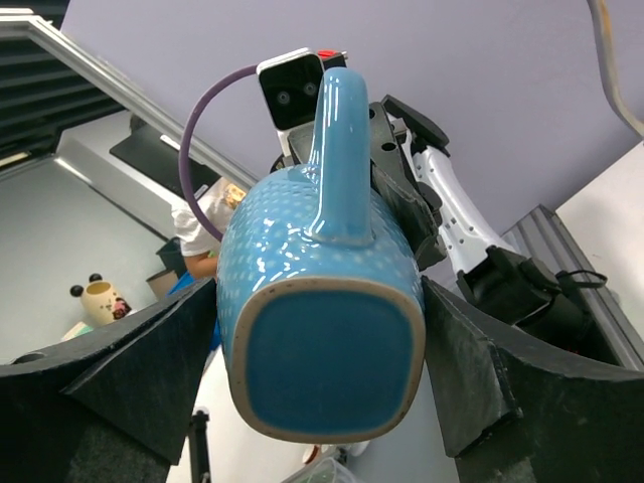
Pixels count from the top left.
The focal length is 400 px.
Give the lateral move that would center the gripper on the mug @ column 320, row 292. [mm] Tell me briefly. Something like 3 millimetres right.
